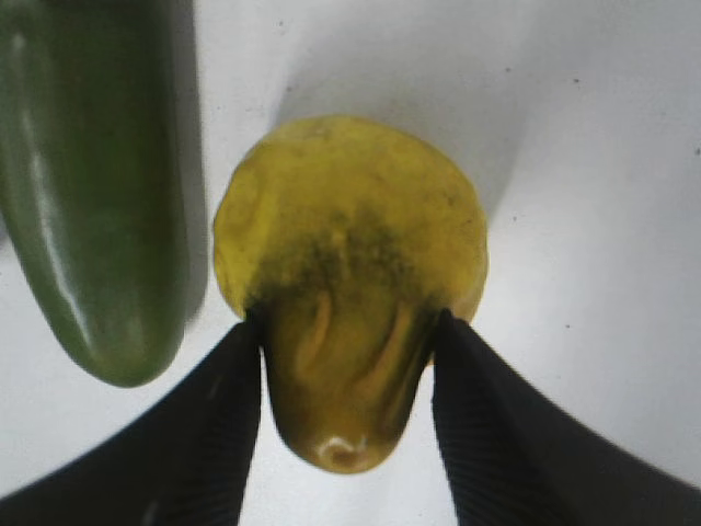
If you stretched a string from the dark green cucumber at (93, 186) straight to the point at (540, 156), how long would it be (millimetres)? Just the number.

123

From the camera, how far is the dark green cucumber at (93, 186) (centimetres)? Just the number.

14.3

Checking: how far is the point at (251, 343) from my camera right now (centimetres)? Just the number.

10.7

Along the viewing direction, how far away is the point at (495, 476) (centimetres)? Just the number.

8.1

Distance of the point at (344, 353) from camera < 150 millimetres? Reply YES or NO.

YES.

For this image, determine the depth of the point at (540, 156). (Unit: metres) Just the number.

0.155

